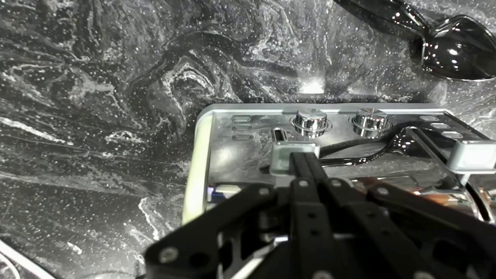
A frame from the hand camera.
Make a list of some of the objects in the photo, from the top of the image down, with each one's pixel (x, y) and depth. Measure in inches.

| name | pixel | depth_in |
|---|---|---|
| black plastic spoon | [460, 47] | 10.7 |
| silver toy oven | [424, 150] | 10.0 |

